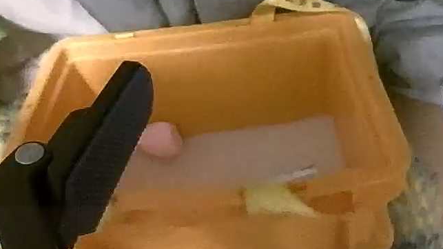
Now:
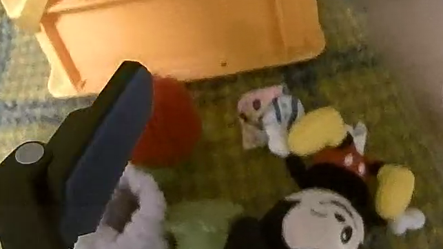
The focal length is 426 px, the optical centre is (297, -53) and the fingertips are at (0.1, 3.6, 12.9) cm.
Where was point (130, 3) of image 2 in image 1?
[174, 226]
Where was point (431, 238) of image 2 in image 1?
out of view
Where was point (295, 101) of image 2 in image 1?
out of view
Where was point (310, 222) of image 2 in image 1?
out of view
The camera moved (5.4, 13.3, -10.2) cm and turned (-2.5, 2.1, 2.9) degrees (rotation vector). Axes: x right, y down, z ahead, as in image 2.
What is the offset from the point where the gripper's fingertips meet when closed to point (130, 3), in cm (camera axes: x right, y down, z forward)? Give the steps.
Match in image 1: (174, 226)
Lens distortion: too large to triangulate
Depth by eye ≈ 34.2 cm
Right of the camera ≈ -14.3 cm
Down from the camera ≈ 4.8 cm
Offset = (right, down, depth) − fingertips = (-14.3, 4.8, 34.2) − (0.1, 3.6, 12.9) = (-14.4, 1.2, 21.3) cm
Is that point where the fingertips would close? no
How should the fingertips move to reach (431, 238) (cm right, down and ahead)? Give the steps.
Match in image 1: out of view, so can't triangulate
Depth by eye ≈ 22.6 cm
Right of the camera ≈ 9.0 cm
Down from the camera ≈ 19.5 cm
Offset = (right, down, depth) − fingertips = (9.0, 19.5, 22.6) − (0.1, 3.6, 12.9) = (8.9, 15.9, 9.7) cm
Is that point where the fingertips would close? no
